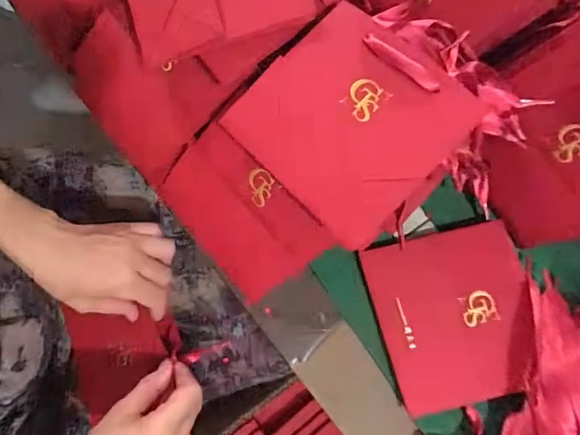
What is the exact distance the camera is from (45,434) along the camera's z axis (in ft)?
1.34

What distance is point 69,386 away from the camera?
423 millimetres

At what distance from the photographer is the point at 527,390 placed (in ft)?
1.25

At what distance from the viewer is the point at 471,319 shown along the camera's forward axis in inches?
15.37

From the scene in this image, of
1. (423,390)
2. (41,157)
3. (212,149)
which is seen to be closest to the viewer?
(212,149)

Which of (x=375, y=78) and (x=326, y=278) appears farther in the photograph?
(x=326, y=278)

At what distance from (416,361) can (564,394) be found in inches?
4.51

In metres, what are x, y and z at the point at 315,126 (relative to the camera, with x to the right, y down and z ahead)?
(0.018, -0.072, 0.309)

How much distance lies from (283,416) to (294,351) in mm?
299

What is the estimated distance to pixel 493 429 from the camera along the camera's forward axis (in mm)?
384

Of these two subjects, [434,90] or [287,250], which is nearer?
[434,90]

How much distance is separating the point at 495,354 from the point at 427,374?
6.0 cm

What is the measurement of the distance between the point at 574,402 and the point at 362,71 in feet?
1.04

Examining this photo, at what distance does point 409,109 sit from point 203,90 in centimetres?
16.7

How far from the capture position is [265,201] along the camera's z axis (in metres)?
0.34

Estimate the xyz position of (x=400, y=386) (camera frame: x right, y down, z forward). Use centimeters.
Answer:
(9.0, 14.1, 37.8)

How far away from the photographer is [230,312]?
1.378 feet

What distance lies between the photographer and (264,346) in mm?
412

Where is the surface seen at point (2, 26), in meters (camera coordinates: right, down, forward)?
(-0.718, -0.477, 0.855)

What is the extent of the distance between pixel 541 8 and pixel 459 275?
0.25 metres

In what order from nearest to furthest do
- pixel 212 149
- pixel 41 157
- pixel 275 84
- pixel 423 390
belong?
pixel 275 84
pixel 212 149
pixel 423 390
pixel 41 157

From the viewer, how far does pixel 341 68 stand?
0.31 metres

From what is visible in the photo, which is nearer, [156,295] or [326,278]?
[156,295]
